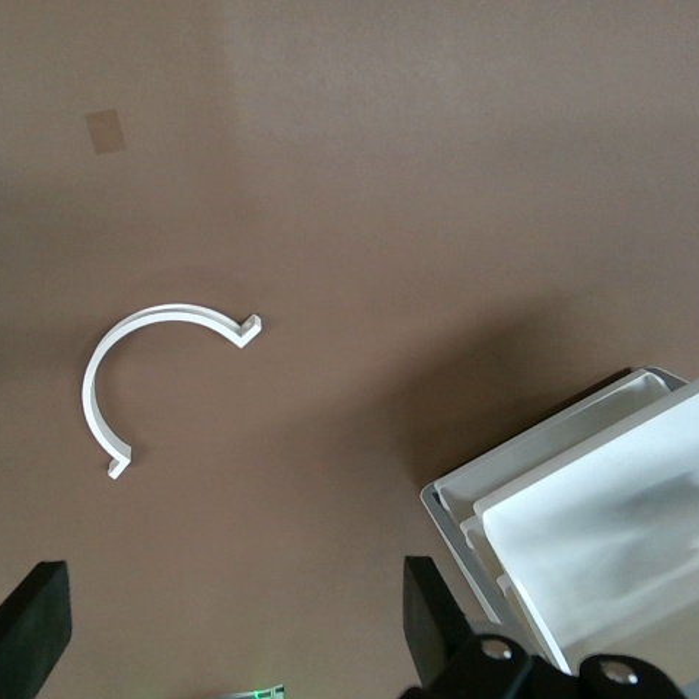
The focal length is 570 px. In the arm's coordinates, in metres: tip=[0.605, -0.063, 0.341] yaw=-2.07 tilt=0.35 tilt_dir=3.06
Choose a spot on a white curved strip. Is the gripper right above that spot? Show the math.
White curved strip: pixel (210, 319)
Going straight down, the gripper lands at: (200, 271)
Offset right in the picture ≈ 0.004 m
Offset up in the picture ≈ -0.039 m
Picture right, in the arm's axes = (cos(yaw), sin(yaw)) = (cos(-2.07), sin(-2.07)) = (-0.479, -0.878)
Picture up, in the arm's axes = (-sin(yaw), cos(yaw)) = (0.878, -0.479)
Move = offset right × picture right + offset up × picture up = 0.004 × (-0.479, -0.878) + (-0.039) × (0.878, -0.479) = (-0.036, 0.015) m
New position = tip + move = (0.605, -0.063) + (-0.036, 0.015) = (0.569, -0.048) m
Length of the move = √((-0.036)² + 0.015²) = 0.039 m
Lined up (within 0.02 m)? 0.039 ≥ 0.02, so no
